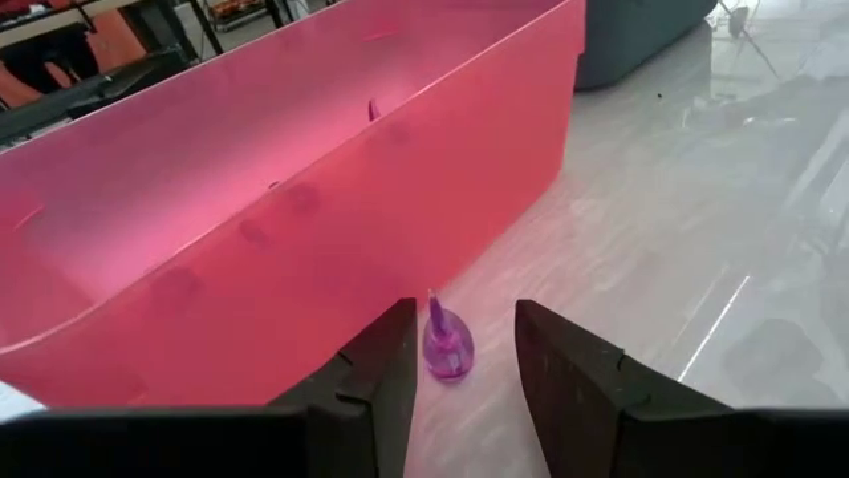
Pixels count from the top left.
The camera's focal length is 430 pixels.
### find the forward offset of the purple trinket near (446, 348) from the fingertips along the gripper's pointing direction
7 millimetres

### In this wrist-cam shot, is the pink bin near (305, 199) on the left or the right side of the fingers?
left

